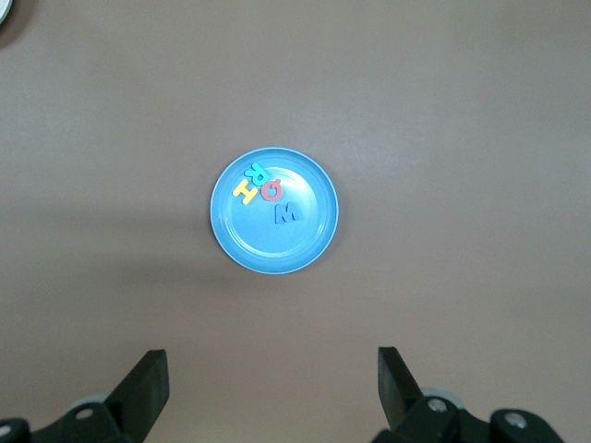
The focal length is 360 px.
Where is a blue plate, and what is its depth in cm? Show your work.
Pixel: (273, 209)
Edges: (211, 210), (338, 210)
Size in the image = 338 - 211 = 127 px
Physical size ≈ 19.7 cm
Distance = focal length × physical size / size in the image = 360 × 19.7 / 127 = 55.8 cm
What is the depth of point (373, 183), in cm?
57.7
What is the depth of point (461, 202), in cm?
58.9
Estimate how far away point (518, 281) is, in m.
0.610
